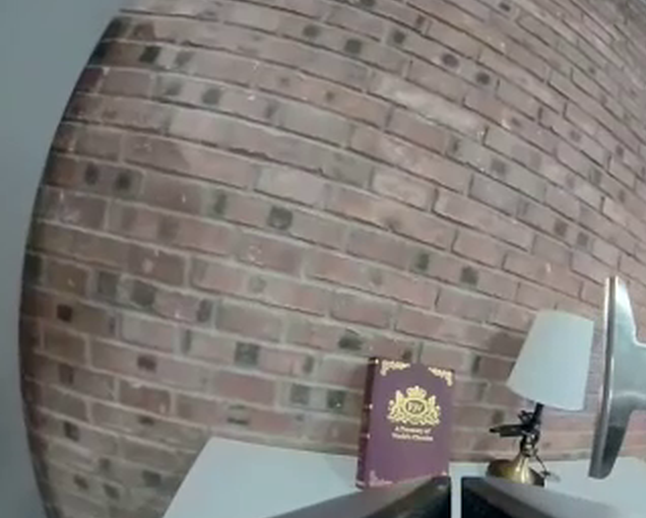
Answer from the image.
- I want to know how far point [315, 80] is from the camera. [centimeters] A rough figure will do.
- 56 cm.
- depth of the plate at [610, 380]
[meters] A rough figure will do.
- 0.15 m.
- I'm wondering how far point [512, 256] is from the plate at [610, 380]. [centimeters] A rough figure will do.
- 44 cm.
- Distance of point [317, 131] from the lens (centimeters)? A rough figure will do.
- 56 cm.
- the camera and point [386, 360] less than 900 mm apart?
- Yes.
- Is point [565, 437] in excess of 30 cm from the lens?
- Yes.
